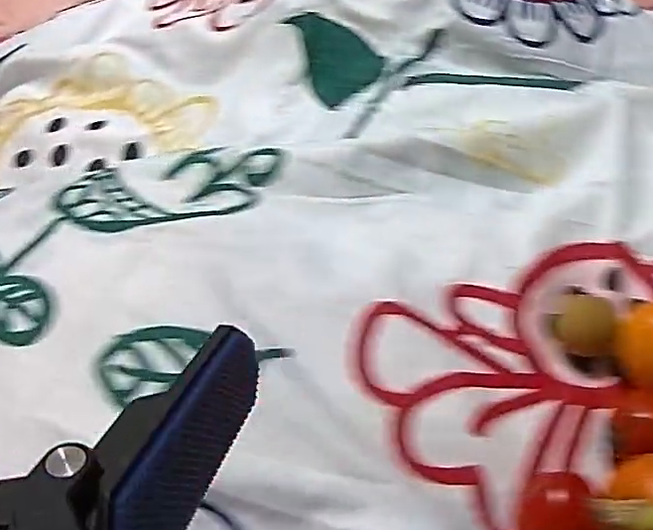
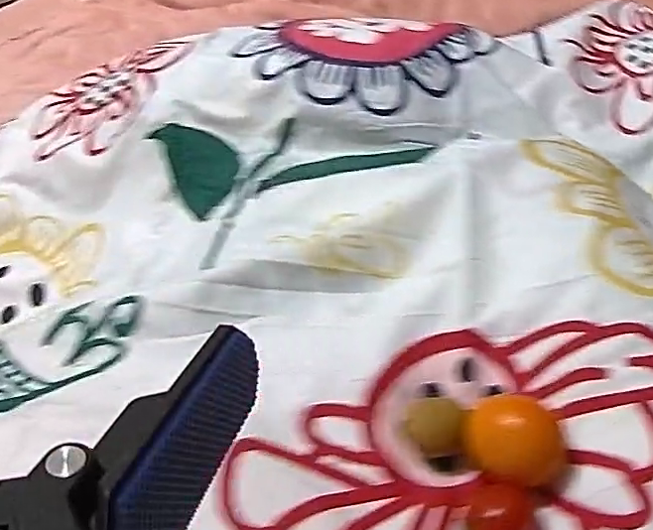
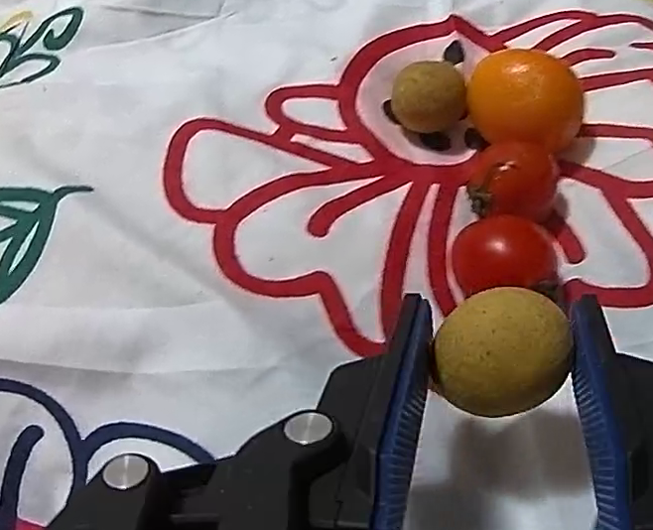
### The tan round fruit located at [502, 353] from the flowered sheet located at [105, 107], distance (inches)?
6.8in.

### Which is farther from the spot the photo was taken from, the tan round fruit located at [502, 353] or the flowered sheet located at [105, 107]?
The flowered sheet.

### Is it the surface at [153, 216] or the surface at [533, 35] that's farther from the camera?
The surface at [533, 35].

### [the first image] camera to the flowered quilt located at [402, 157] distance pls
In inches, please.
12.2in.

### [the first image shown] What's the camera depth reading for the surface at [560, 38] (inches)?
17.4in.

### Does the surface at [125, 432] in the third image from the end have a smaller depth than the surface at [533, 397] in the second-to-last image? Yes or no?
Yes.

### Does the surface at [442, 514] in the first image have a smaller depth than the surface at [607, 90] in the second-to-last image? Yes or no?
Yes.

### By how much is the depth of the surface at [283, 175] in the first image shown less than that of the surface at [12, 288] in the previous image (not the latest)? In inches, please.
7.1in.

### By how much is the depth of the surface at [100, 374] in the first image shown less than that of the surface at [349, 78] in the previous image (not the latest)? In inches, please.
10.8in.

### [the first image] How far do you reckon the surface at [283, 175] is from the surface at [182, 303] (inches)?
4.0in.

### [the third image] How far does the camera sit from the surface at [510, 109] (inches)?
7.3in.

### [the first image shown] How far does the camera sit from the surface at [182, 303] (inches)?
9.2in.

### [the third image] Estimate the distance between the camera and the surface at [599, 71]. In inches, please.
8.2in.

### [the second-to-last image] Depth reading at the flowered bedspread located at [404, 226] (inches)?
13.4in.

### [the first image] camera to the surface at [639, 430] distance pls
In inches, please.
7.6in.

